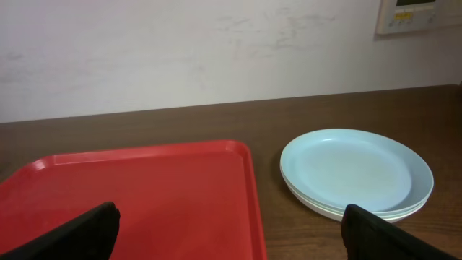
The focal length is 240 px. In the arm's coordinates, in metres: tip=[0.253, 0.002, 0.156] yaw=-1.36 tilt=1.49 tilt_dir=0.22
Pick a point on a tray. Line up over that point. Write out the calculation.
Tray: at (144, 195)
Where the gripper would land: below the image
Offset right in the image: about -0.143 m
Offset up in the image: about 0.186 m
Image right, in the arm's axes = (cos(yaw), sin(yaw)) = (cos(-1.36), sin(-1.36)) = (0.209, -0.978)
Image up, in the arm's axes = (-sin(yaw), cos(yaw)) = (0.978, 0.209)
Move = offset right * image right + offset up * image up = -0.143 * (0.209, -0.978) + 0.186 * (0.978, 0.209) = (0.152, 0.179) m
Goal = tip + move = (0.253, 0.002) + (0.152, 0.179) = (0.405, 0.181) m
Length of the move = sqrt(0.152^2 + 0.179^2) = 0.235 m
Lined up already (within 0.02 m)? 0.235 >= 0.02, so no
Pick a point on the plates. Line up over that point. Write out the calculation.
Plates: at (357, 170)
Where the gripper would land: below the image
Offset right in the image: about 0.170 m
Offset up in the image: about 0.201 m
Image right, in the arm's axes = (cos(yaw), sin(yaw)) = (cos(-1.36), sin(-1.36)) = (0.209, -0.978)
Image up, in the arm's axes = (-sin(yaw), cos(yaw)) = (0.978, 0.209)
Move = offset right * image right + offset up * image up = 0.170 * (0.209, -0.978) + 0.201 * (0.978, 0.209) = (0.232, -0.124) m
Goal = tip + move = (0.253, 0.002) + (0.232, -0.124) = (0.485, -0.122) m
Length of the move = sqrt(0.232^2 + (-0.124)^2) = 0.263 m
Lined up already (within 0.02 m)? 0.263 >= 0.02, so no
